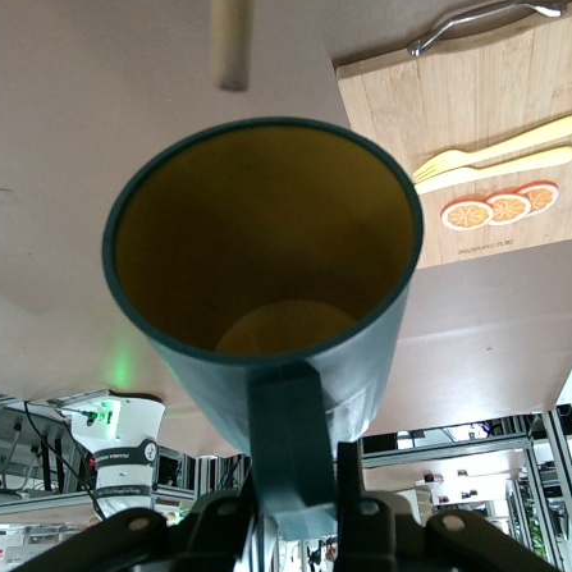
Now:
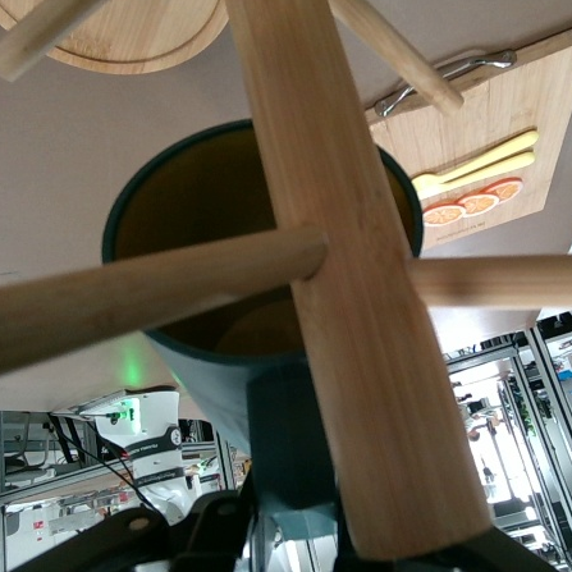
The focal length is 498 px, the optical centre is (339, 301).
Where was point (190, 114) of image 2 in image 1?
[212, 10]
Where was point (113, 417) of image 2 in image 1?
[89, 417]
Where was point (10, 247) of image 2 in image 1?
[7, 152]
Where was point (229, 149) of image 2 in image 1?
moved
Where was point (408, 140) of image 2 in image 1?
[439, 96]
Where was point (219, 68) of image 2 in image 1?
out of view
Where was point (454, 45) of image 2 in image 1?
out of view
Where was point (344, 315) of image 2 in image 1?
moved
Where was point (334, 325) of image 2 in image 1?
moved
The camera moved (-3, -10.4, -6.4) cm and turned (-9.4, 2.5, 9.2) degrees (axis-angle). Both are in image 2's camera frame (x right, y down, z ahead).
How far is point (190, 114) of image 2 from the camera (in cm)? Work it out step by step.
Match in image 1: (212, 10)
Lens distortion: small
With the camera's turn undone = (212, 10) rotated by (9.4, -2.5, -9.2) degrees = (114, -87)
Shift in y = -87 - 114 = -201 px
Pixels from centre = -87 - 301 = -388 px
Depth = (focal length * move down - pixels from centre * move ahead) / shift = (498 * (-10.4) - (-388) * (-6.4)) / (-201) = (-5179.2 - 2483.2) / (-201) = -7662.4 / (-201) = 38.1 cm
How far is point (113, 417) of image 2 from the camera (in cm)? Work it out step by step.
Match in image 1: (89, 417)
Lens distortion: small
With the camera's turn undone = (89, 417) rotated by (9.4, -2.5, -9.2) degrees = (85, 375)
Shift in y = 375 - 417 = -42 px
Pixels from centre = 375 - 301 = 74 px
Depth = (focal length * move down - pixels from centre * move ahead) / shift = (498 * (-10.4) - 74 * (-6.4)) / (-42) = (-5179.2 - (-473.6)) / (-42) = -4705.6 / (-42) = 112.0 cm
